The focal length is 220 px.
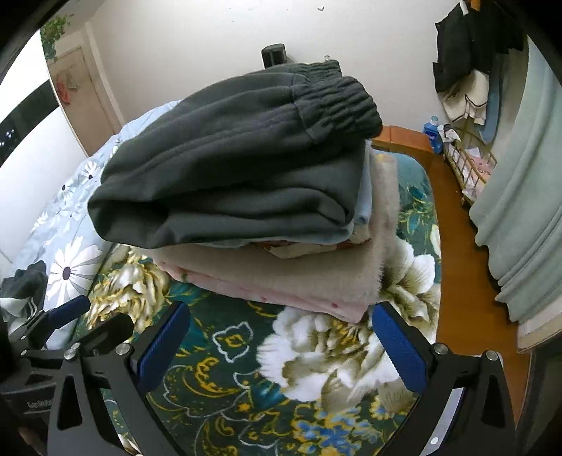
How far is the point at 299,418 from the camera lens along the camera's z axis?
0.176 meters

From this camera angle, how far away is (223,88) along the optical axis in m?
0.162

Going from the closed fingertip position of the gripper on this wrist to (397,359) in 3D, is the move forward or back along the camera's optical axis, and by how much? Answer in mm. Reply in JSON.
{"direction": "back", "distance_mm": 51}

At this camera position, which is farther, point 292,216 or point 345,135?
point 292,216

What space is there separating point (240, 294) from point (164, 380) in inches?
6.58

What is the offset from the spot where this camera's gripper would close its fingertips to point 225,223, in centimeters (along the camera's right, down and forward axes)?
(-3.9, -4.8, 1.6)

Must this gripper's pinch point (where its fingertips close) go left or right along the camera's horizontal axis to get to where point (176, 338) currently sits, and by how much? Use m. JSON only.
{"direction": "left", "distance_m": 0.053}

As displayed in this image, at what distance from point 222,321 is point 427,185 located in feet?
1.446

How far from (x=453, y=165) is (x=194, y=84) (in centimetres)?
219.0

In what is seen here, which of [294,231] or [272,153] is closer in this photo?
[272,153]

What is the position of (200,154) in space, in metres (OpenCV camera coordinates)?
(-0.047, -0.051, 0.114)

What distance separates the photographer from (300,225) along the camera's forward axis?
13.0cm

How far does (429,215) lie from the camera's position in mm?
310

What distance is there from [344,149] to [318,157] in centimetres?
1.9

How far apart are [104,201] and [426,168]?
611mm

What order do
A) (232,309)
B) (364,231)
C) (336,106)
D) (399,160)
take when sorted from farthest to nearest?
(399,160)
(232,309)
(364,231)
(336,106)

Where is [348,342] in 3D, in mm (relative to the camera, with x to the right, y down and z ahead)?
(80, 118, 223)

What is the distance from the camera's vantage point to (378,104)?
1.171m

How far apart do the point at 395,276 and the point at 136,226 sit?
306mm

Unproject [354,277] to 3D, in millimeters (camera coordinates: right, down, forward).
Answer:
(62, 30, 169)

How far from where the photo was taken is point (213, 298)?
0.921ft

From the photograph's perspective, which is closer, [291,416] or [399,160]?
[291,416]

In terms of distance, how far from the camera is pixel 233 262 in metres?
0.204

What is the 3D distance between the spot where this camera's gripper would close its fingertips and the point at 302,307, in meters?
0.120

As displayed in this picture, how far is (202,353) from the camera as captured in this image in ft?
0.773

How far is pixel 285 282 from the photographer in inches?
7.52

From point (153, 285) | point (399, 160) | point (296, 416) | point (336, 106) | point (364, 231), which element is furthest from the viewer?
point (399, 160)
